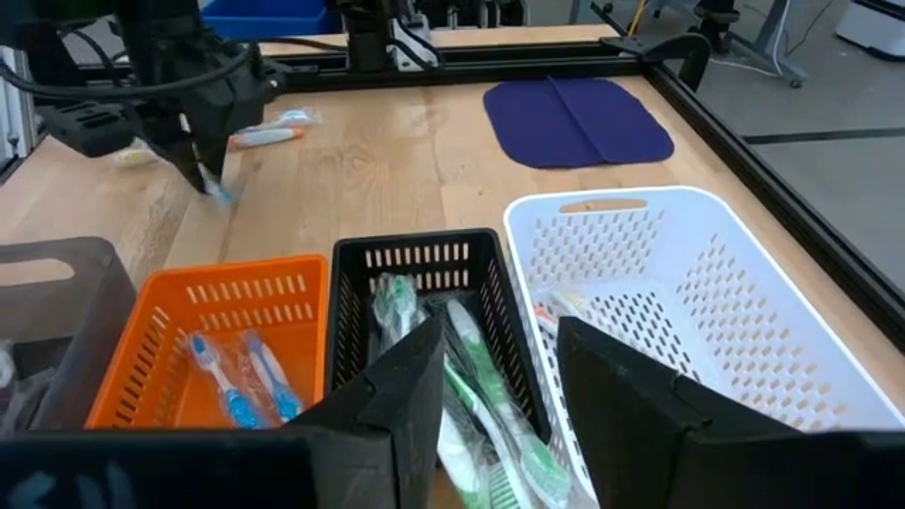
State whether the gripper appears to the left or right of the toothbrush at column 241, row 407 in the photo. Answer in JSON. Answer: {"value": "right"}
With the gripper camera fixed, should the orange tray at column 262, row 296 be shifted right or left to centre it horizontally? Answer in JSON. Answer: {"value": "right"}
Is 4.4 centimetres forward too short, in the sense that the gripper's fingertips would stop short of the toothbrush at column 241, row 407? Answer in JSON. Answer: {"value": true}
